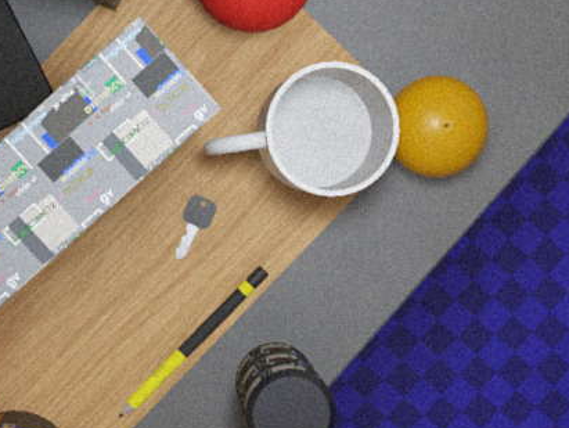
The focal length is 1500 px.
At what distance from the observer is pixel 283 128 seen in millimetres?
990

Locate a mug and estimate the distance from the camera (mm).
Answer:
(323,130), 992 mm

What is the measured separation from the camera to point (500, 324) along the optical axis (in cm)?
174.4

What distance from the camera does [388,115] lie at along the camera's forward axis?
0.913 metres

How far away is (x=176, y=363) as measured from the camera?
98.5 cm

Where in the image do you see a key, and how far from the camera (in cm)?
[195,220], 98.8 cm

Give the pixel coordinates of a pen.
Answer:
[194,340]

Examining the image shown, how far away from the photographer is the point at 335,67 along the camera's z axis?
0.895 meters

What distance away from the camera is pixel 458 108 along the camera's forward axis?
0.943 meters
